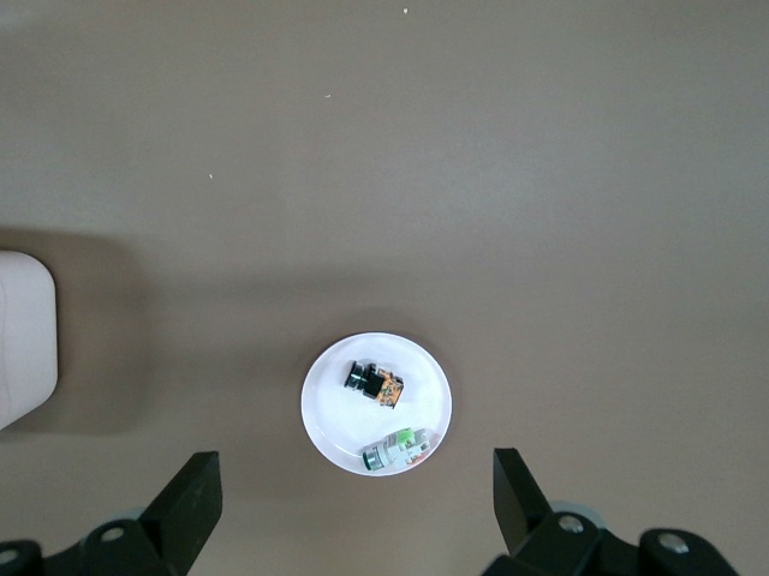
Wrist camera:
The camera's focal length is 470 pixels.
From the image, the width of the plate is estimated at 0.185 m.
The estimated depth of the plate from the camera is 0.586 m.
